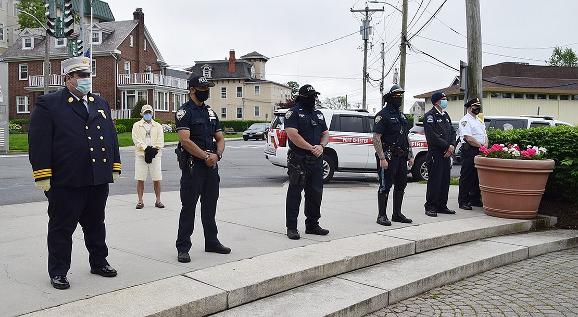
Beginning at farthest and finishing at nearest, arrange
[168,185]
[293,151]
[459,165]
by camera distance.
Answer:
[459,165], [168,185], [293,151]

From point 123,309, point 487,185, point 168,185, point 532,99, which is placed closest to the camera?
point 123,309

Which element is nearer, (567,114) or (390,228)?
(390,228)

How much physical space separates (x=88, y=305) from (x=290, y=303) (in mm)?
1661

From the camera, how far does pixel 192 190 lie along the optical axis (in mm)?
5500

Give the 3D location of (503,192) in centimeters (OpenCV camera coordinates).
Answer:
(331, 52, 800)

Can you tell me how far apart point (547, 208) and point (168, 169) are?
37.7 ft

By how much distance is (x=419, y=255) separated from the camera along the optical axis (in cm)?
629

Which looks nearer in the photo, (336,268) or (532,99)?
(336,268)

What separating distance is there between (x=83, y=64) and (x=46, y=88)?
91.9ft

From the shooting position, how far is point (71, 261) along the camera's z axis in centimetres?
496

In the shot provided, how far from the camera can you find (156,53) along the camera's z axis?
178 feet

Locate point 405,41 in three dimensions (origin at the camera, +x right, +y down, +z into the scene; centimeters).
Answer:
(595, -597, 2652)

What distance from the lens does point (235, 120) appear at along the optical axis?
6147cm

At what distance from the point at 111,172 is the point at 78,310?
1.39 meters

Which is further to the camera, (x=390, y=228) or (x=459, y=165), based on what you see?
(x=459, y=165)

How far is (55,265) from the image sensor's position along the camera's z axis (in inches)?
176

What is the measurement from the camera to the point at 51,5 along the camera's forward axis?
15.4 m

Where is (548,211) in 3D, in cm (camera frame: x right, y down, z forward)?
(428, 88, 856)

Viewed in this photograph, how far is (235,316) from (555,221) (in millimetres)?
6178

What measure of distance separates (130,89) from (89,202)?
46446mm

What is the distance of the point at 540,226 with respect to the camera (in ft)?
26.5

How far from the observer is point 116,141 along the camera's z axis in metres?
5.05
